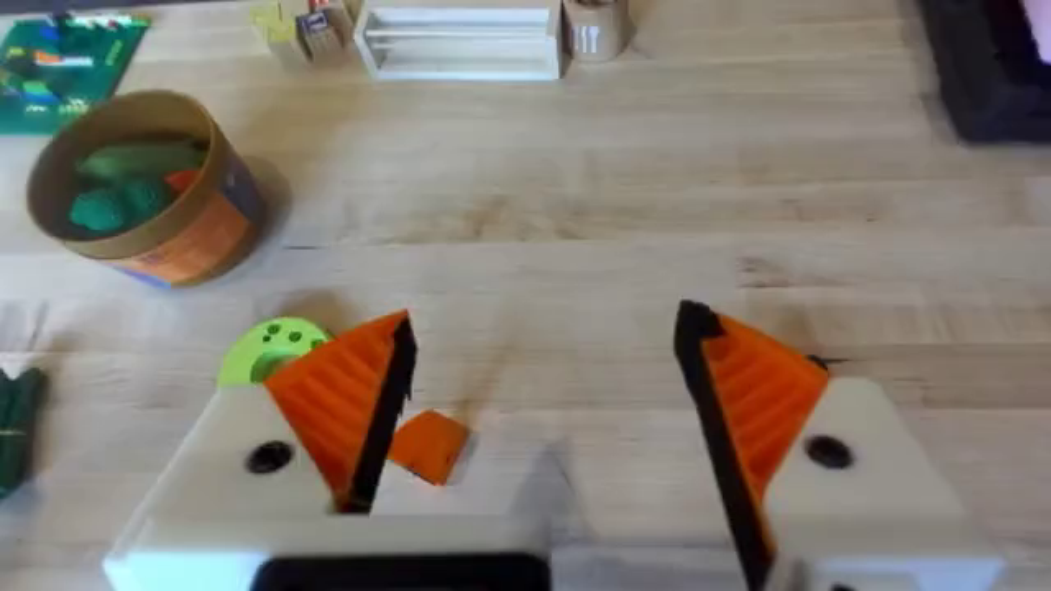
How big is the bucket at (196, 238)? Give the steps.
Physical span ≈ 15.5 cm
Opposite edges: (85, 113), (200, 281)
Span in the image = √((200 − 85)² + (281 − 113)²) = 204 px
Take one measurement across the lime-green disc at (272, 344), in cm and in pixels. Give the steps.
Physical span ≈ 7.7 cm
Opposite edges: (217, 379), (310, 321)
Span in the image = √((310 − 217)² + (379 − 321)²) = 110 px
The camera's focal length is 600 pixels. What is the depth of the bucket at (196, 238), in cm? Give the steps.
Distance = focal length × physical span ÷ span in the image = 600 × 15.5 ÷ 204 = 45.6 cm
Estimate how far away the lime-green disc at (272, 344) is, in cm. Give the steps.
Distance = focal length × physical span ÷ span in the image = 600 × 7.7 ÷ 110 = 42.0 cm
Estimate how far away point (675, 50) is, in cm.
55.5
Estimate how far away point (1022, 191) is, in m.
0.468
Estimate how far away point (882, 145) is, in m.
0.495
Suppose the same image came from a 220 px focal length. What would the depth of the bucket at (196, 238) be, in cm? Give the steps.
Distance = focal length × physical span ÷ span in the image = 220 × 15.5 ÷ 204 = 16.7 cm
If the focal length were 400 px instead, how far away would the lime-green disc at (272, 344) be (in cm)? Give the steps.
Distance = focal length × physical span ÷ span in the image = 400 × 7.7 ÷ 110 = 28.0 cm
